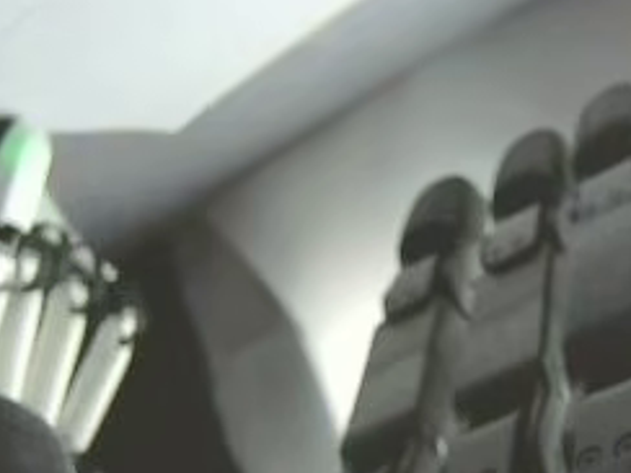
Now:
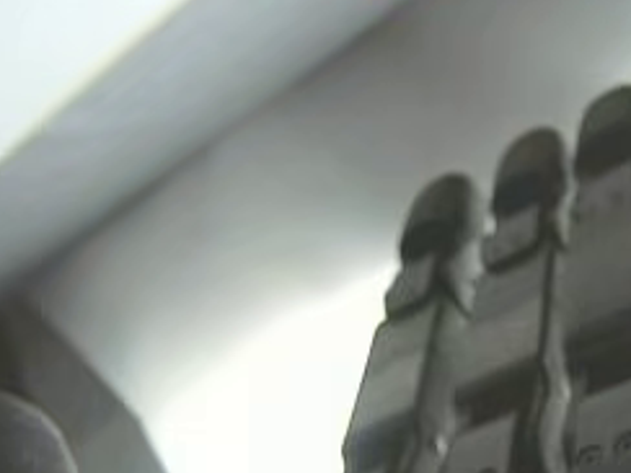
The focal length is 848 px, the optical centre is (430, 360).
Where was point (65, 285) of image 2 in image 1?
[243, 201]
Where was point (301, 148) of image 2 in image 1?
[493, 81]
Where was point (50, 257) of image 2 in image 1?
[238, 172]
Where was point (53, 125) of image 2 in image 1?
[310, 38]
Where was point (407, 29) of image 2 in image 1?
out of view
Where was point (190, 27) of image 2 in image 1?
out of view
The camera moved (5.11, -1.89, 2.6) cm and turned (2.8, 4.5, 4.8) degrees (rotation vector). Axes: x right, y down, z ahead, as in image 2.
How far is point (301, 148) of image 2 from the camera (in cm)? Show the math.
Same point in image 1: (493, 81)
Lens distortion: small
With the camera's turn undone = (493, 81) rotated by (-2.8, -4.5, -4.8) degrees = (404, 125)
Parallax in x = 404 − 301 = 103 px
Pixels from centre = 404 − 430 = -26 px
Depth = (focal length × move right − pixels from centre × move ahead) / parallax = (848 × 5.11 − (-26) × 2.6) / 103 = (4333.28 − (-67.6)) / 103 = 4400.88 / 103 = 42.7 cm
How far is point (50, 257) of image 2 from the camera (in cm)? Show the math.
Same point in image 1: (238, 172)
Lens distortion: small
With the camera's turn undone = (238, 172) rotated by (-2.8, -4.5, -4.8) degrees = (155, 231)
Parallax in x = 155 − 50 = 105 px
Pixels from centre = 155 − 430 = -275 px
Depth = (focal length × move right − pixels from centre × move ahead) / parallax = (848 × 5.11 − (-275) × 2.6) / 105 = (4333.28 − (-715)) / 105 = 5048.28 / 105 = 48.1 cm
